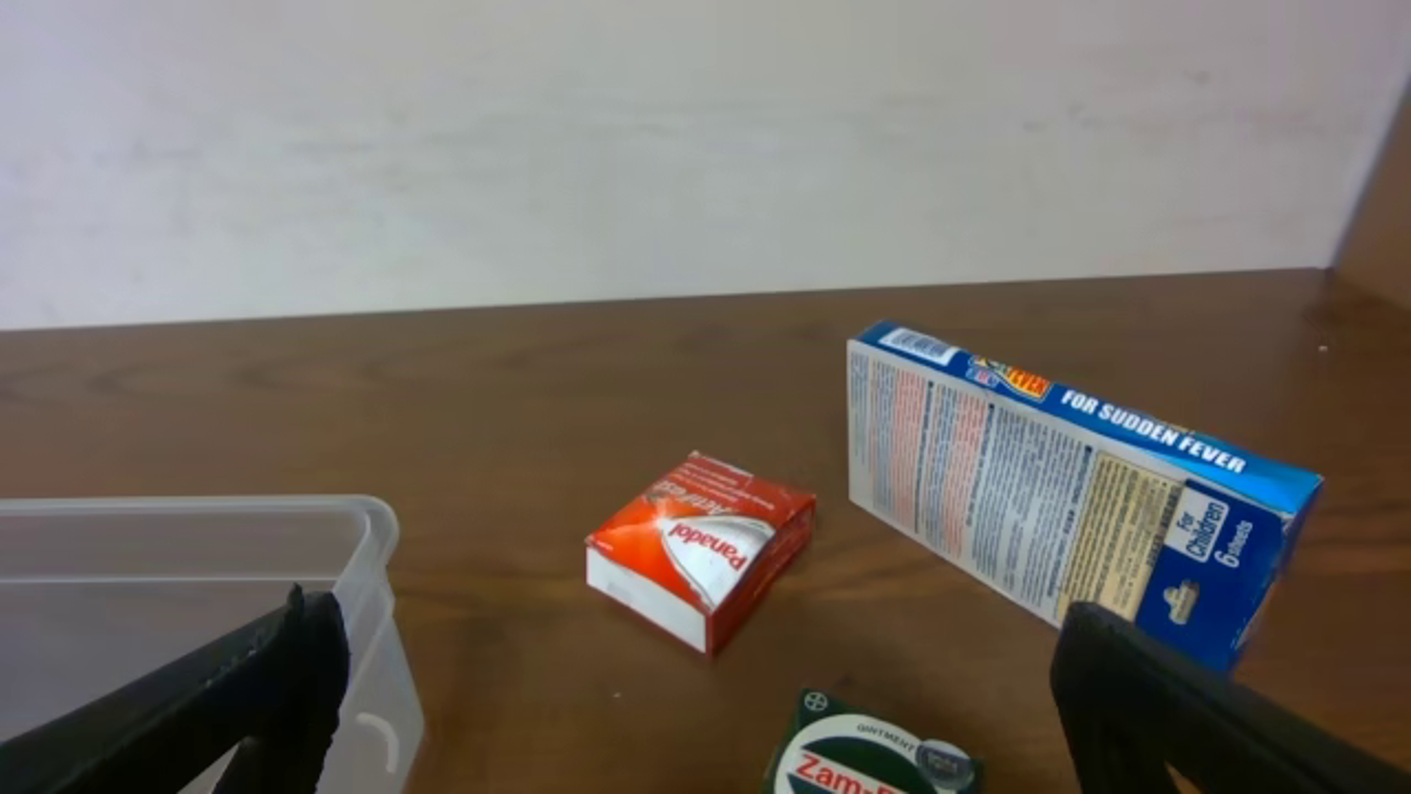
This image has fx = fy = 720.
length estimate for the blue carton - 16.9 cm
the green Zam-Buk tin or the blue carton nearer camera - the green Zam-Buk tin
